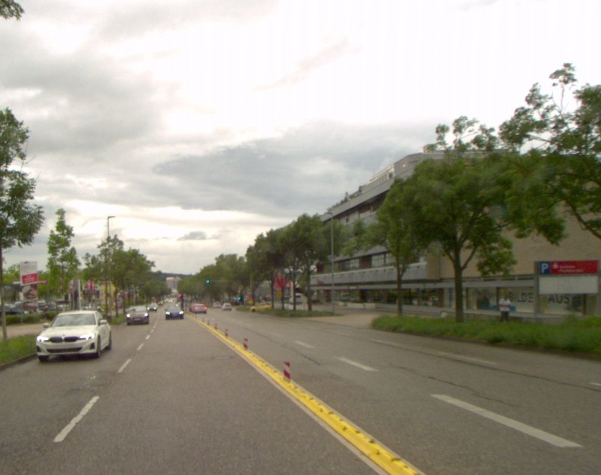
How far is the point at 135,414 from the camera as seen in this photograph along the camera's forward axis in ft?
23.6

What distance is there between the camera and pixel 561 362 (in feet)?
47.9

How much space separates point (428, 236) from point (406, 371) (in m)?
18.4

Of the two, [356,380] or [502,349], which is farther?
[502,349]

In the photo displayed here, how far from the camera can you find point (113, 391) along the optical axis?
9.12m

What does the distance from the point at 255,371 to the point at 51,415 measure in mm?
5192

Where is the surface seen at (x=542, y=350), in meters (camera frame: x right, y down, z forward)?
(7.02, 3.57, 17.52)

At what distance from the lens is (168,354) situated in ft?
51.4

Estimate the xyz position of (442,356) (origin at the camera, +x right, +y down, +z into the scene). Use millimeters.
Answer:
(3667, 3319, 15100)

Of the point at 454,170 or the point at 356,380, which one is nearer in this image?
the point at 356,380

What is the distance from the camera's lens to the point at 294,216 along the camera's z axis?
56.8 metres

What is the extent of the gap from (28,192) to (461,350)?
47.2 feet

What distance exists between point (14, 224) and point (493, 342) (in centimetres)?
1710

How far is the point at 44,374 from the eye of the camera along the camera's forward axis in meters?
11.5

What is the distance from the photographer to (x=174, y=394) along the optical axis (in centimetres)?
855

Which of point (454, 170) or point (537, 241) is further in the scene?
point (537, 241)

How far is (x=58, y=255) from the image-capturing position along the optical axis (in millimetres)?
23654

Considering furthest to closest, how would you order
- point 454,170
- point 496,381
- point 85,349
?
1. point 454,170
2. point 85,349
3. point 496,381

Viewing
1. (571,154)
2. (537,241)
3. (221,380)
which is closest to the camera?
(221,380)

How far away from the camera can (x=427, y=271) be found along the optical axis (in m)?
61.0

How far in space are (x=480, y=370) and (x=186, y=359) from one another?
23.4ft

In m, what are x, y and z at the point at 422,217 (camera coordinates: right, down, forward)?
(5.47, -0.81, 27.67)

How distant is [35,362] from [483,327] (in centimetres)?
1739
